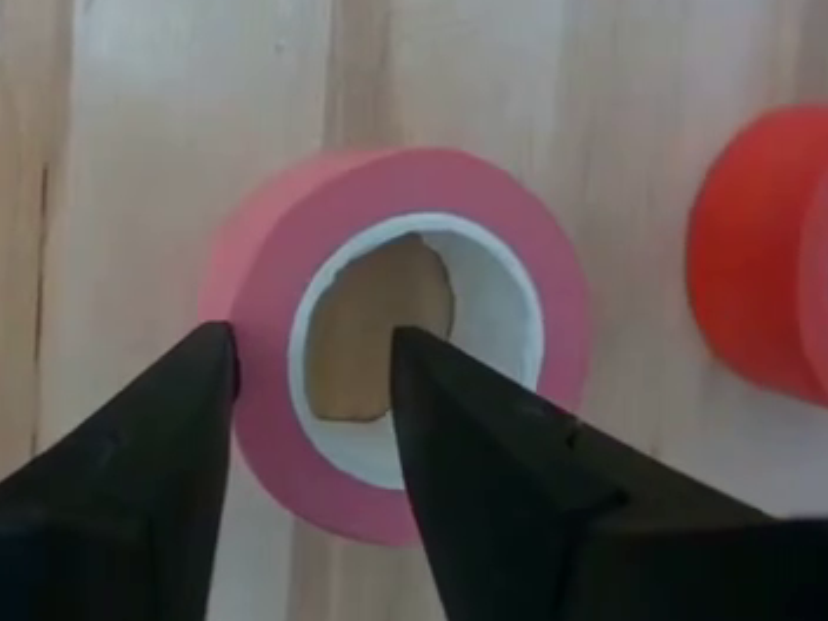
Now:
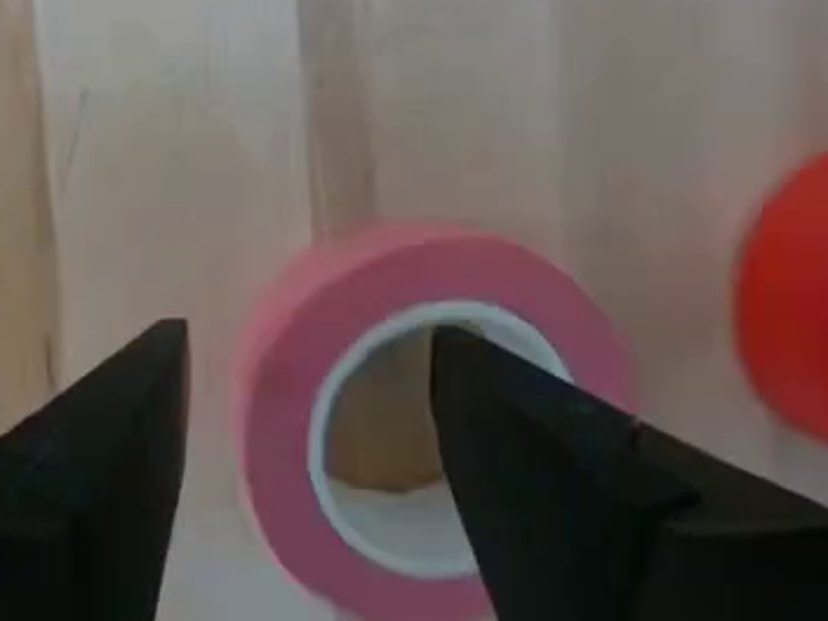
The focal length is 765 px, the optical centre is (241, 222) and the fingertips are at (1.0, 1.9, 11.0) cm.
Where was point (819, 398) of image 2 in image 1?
[763, 336]
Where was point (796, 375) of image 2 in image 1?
[741, 312]
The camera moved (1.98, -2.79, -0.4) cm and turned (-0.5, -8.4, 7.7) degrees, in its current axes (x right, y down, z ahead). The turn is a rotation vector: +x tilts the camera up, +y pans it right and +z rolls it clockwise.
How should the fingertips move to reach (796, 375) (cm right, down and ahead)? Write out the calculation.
Same point in image 1: (741, 312)
Lens distortion: small
With the camera's turn undone = (741, 312) rotated by (0.5, 8.4, -7.7) degrees = (927, 232)
Shift in y = 232 - 375 = -143 px
Pixels from centre = 232 - 222 = 10 px
Depth = (focal length * move down - pixels from centre * move ahead) / shift = (765 * (-2.79) - 10 * (-0.4)) / (-143) = (-2134.35 - (-4)) / (-143) = -2130.35 / (-143) = 14.9 cm
Right of the camera ~ 11.0 cm
Down from the camera ~ 3.0 cm
From the fingertips = (right, down, depth) - fingertips = (11.0, 3.0, 14.9) - (1.0, 1.9, 11.0) = (10.0, 1.1, 3.9) cm
Between the fingers? no
